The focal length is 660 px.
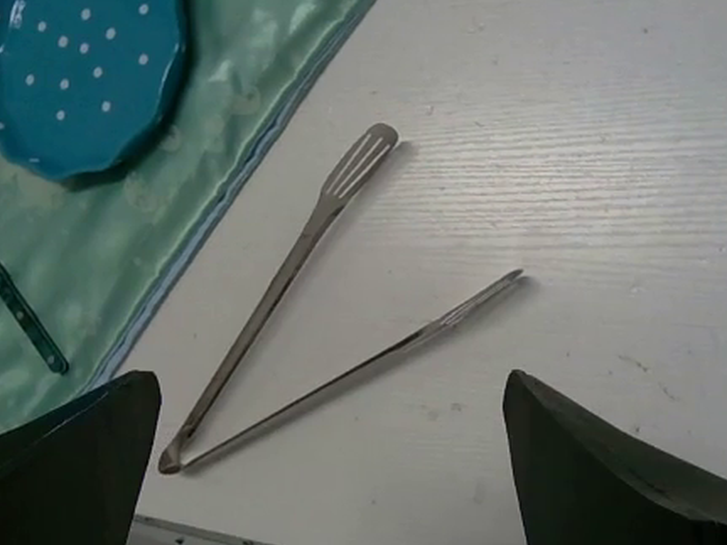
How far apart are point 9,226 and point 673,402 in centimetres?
49.0

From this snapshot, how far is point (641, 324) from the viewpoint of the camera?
353mm

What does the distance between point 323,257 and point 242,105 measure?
11.7cm

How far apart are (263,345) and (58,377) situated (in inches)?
7.02

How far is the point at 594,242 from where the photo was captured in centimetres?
36.5

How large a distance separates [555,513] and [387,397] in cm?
29.5

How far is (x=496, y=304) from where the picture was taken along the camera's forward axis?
38.2 centimetres

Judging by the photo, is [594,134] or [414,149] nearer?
[594,134]

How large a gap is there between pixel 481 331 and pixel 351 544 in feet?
0.517

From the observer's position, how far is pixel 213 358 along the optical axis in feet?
1.479

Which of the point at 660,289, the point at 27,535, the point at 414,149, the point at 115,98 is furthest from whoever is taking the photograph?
the point at 115,98

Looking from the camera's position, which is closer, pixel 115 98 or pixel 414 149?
pixel 414 149

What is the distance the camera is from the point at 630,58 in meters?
0.365

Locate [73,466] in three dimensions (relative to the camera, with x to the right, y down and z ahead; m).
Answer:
(-0.047, 0.031, 0.104)

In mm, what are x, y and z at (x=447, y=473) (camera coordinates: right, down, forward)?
(50, 120, 387)

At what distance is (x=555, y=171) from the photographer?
375 millimetres

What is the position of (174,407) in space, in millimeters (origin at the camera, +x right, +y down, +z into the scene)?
(-133, 95, 460)

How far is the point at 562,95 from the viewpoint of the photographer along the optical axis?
0.376 meters

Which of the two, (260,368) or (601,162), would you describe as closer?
(601,162)

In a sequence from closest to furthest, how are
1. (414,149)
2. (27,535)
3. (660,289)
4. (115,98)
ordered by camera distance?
(27,535), (660,289), (414,149), (115,98)

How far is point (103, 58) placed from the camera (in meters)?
0.486

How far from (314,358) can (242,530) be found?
13.0 cm

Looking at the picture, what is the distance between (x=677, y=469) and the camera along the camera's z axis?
0.089 metres
